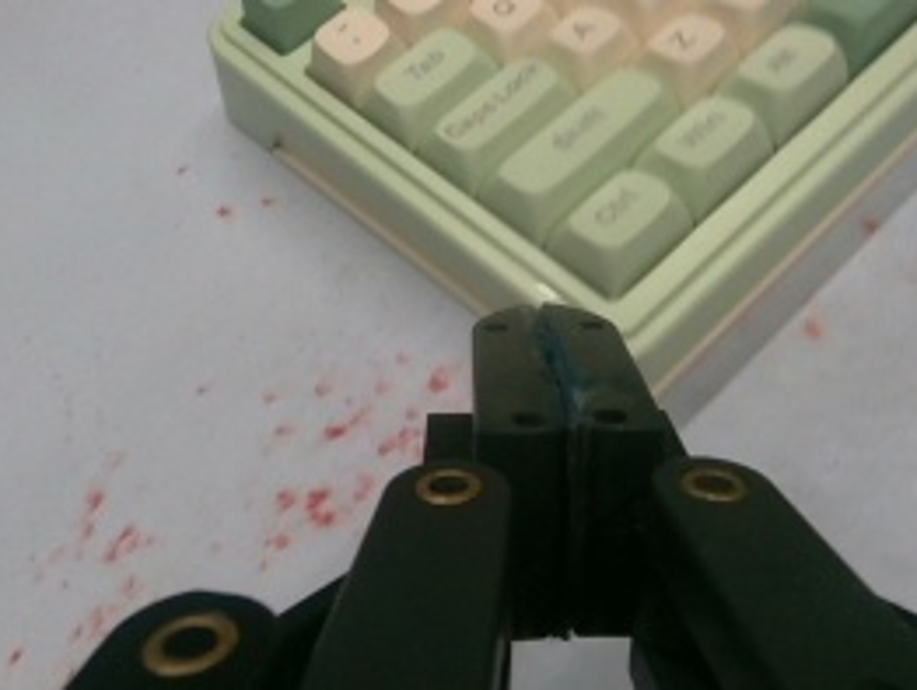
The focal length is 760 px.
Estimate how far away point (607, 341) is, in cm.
10.3
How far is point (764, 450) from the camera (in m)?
0.142
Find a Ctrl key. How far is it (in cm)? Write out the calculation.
Position in the image: (617, 229)
Edge pixels: (581, 270), (665, 186)
Size in pixels = sqrt((665 - 581)^2 + (270 - 186)^2) = 119 px
Real size: about 2.1 cm
Depth = focal length * real size / size in pixels = 760 * 2.1 / 119 = 13.4 cm
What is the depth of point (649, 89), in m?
0.147
